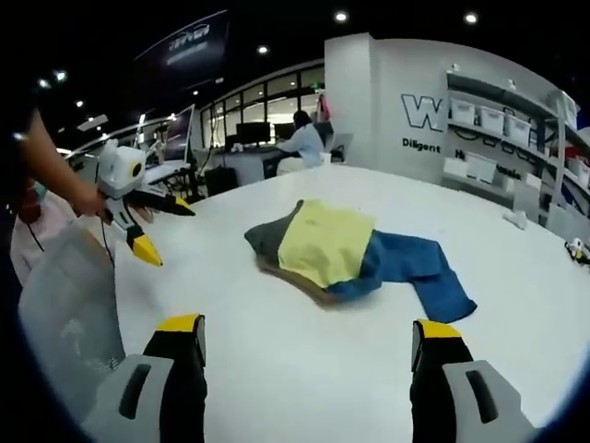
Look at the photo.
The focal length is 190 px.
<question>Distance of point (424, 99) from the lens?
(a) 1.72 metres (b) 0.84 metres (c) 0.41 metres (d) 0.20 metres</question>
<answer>a</answer>
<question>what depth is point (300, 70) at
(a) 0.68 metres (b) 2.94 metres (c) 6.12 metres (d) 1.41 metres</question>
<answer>b</answer>
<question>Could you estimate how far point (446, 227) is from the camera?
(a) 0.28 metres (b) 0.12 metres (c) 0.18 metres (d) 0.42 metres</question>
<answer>d</answer>
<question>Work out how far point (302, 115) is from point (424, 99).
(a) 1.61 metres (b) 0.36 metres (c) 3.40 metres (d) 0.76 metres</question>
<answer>a</answer>
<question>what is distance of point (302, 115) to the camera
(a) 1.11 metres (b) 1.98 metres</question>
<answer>b</answer>
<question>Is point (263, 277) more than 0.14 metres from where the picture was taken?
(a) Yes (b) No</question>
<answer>a</answer>
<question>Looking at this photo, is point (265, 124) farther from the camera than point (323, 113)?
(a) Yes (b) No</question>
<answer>a</answer>
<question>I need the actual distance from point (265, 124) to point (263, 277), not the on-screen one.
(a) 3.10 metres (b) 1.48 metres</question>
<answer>a</answer>
